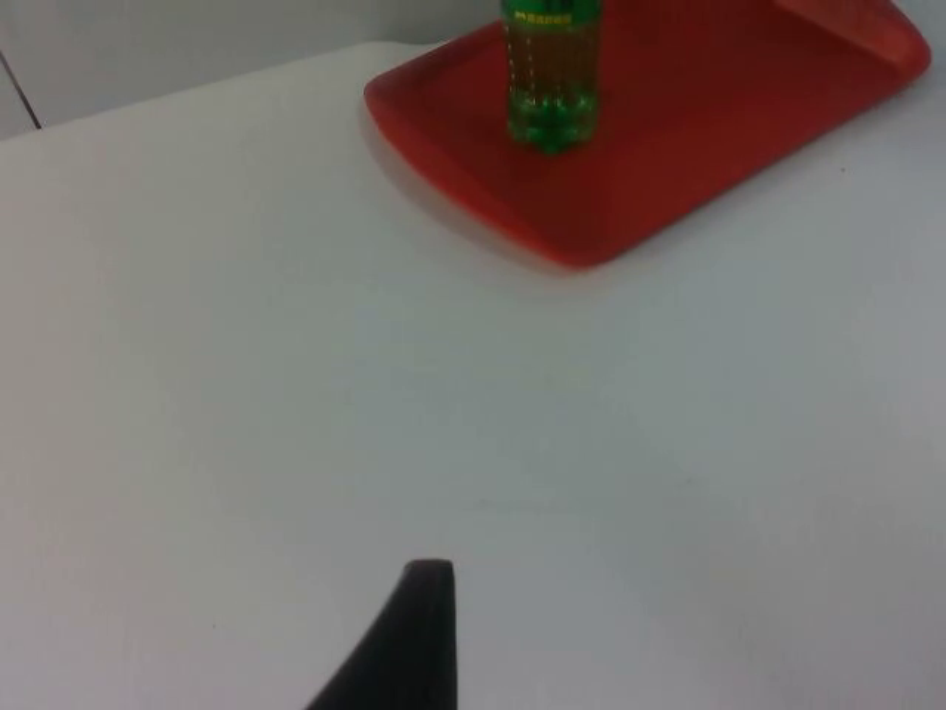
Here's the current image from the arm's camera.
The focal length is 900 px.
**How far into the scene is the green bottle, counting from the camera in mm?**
570

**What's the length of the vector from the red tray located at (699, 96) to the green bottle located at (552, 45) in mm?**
151

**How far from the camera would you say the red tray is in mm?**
667

